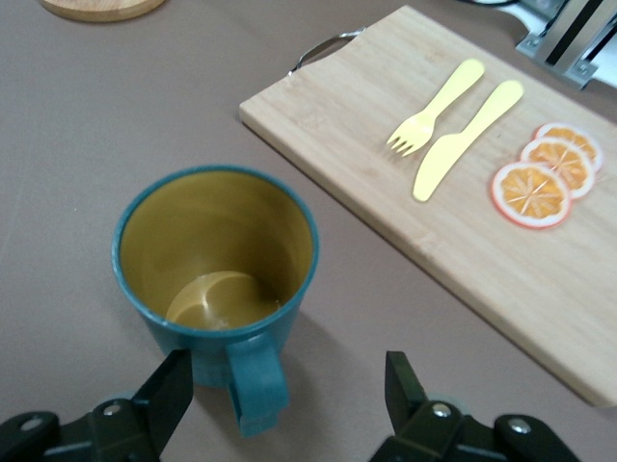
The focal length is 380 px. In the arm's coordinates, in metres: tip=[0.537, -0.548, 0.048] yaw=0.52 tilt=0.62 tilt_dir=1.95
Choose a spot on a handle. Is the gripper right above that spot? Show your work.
Handle: pixel (257, 389)
Where the gripper would land: (288, 376)
Error right in the image ≈ -0.012 m
Error up in the image ≈ -0.008 m
Image right, in the arm's axes = (cos(yaw), sin(yaw)) = (cos(0.52), sin(0.52)) = (0.868, 0.497)
Image up, in the arm's axes = (-sin(yaw), cos(yaw)) = (-0.497, 0.868)
Move = error right × image right + error up × image up = -0.012 × (0.868, 0.497) + (-0.008) × (-0.497, 0.868) = (-0.006, -0.013) m
New position = tip + move = (0.537, -0.548) + (-0.006, -0.013) = (0.531, -0.561) m
Distance to move = √((-0.006)² + (-0.013)²) = 0.014 m
Lined up (within 0.02 m)? 0.014 < 0.02, so yes
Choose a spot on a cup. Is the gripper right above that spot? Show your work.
Cup: pixel (215, 247)
Where the gripper would land: (288, 376)
Error right in the image ≈ -0.043 m
Error up in the image ≈ 0.076 m
Image right, in the arm's axes = (cos(yaw), sin(yaw)) = (cos(0.52), sin(0.52)) = (0.868, 0.497)
Image up, in the arm's axes = (-sin(yaw), cos(yaw)) = (-0.497, 0.868)
Move = error right × image right + error up × image up = -0.043 × (0.868, 0.497) + 0.076 × (-0.497, 0.868) = (-0.075, 0.045) m
New position = tip + move = (0.537, -0.548) + (-0.075, 0.045) = (0.462, -0.503) m
Distance to move = √((-0.075)² + 0.045²) = 0.087 m
Lined up (within 0.02 m)? 0.087 ≥ 0.02, so no
